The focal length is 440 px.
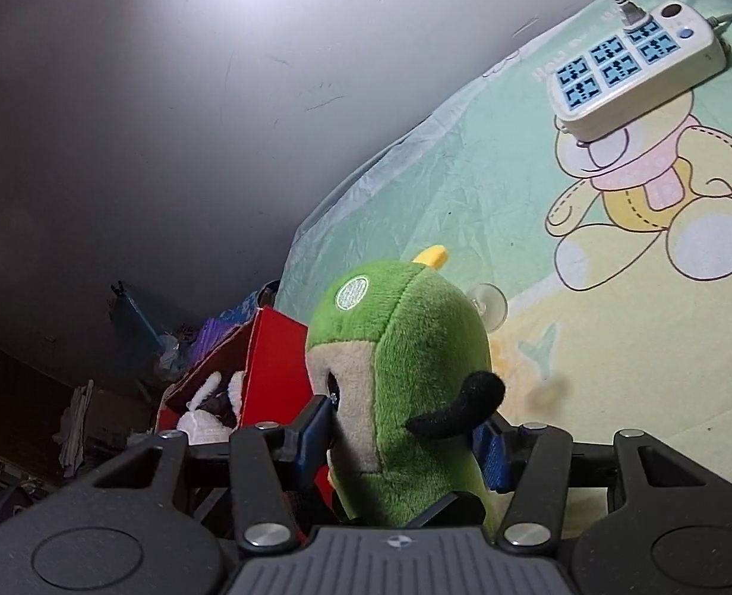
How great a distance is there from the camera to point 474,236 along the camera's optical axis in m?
0.402

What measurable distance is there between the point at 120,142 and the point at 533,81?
2.262ft

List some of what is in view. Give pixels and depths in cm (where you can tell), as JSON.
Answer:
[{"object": "green plush toy", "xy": [412, 388], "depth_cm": 12.1}, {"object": "red box", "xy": [275, 370], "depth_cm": 35.7}, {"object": "cartoon-printed sheet", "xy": [697, 388], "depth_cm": 18.6}, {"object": "clear suction cup", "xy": [489, 305]}]

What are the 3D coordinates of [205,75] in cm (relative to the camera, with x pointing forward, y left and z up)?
(56.7, 24.3, 32.6)

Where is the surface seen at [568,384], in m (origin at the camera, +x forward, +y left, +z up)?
(0.258, -0.128, -0.056)

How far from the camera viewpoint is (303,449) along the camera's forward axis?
101mm

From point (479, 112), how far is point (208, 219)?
0.577 meters

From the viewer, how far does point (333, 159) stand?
67.8 centimetres

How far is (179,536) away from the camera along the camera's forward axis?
0.054m

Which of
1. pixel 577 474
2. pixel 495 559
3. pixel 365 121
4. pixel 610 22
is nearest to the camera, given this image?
pixel 495 559

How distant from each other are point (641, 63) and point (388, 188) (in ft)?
1.226

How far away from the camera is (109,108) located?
62.5 cm

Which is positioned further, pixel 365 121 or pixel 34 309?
pixel 34 309

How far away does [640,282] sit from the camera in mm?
244

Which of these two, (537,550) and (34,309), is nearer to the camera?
(537,550)

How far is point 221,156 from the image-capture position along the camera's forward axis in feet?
2.299

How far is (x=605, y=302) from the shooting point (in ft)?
0.856

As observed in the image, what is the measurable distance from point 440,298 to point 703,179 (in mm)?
236
